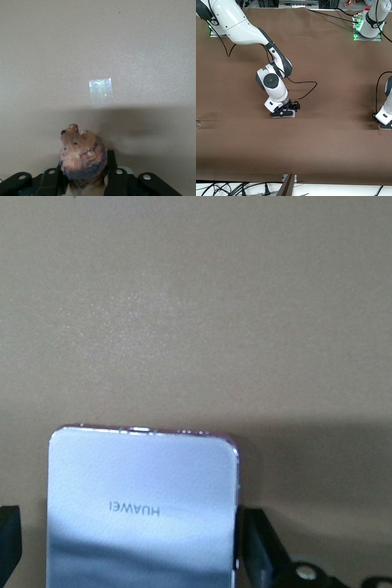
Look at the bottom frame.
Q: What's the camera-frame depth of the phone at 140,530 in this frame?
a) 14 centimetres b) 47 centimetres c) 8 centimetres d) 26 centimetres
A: a)
